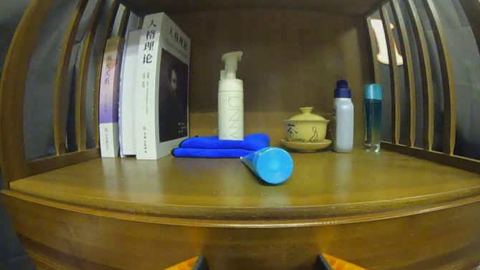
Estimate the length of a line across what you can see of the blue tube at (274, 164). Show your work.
True size ≈ 3.6 cm
Edge pixels: (253, 173), (292, 157)
Size in pixels = √((292 - 253)² + (173 - 157)²) = 42 px
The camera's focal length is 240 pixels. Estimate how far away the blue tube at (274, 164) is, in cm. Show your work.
Distance from the camera = focal length · true size / size in pixels = 240 · 3.6 / 42 = 20.6 cm
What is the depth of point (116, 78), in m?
0.316
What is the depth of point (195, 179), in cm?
21.6
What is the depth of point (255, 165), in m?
0.201
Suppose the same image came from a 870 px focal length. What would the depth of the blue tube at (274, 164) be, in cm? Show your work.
Distance from the camera = focal length · true size / size in pixels = 870 · 3.6 / 42 = 74.6 cm
